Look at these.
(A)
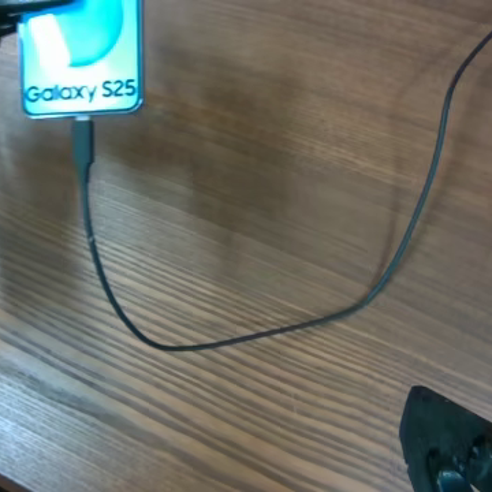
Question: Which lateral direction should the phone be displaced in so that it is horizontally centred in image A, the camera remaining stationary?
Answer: Right.

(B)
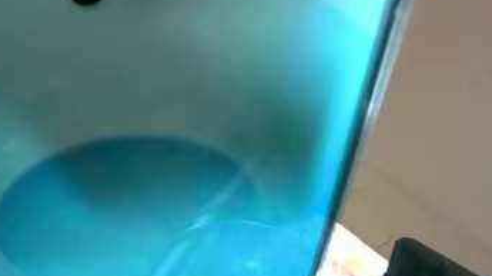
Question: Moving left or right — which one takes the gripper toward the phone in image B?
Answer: Left.

